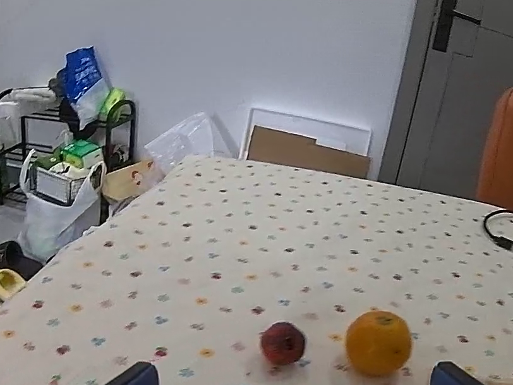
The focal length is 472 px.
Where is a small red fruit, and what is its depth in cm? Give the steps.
Location: (282, 344)
Opposite edges: (263, 355), (303, 332)
Size in the image = sqrt((303 - 263)^2 + (355 - 332)^2) = 46 px
Physical size ≈ 2.5 cm
Depth = focal length * physical size / size in the image = 472 * 2.5 / 46 = 25.7 cm
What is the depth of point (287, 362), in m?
0.257
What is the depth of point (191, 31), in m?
1.612
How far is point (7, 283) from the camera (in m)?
1.378
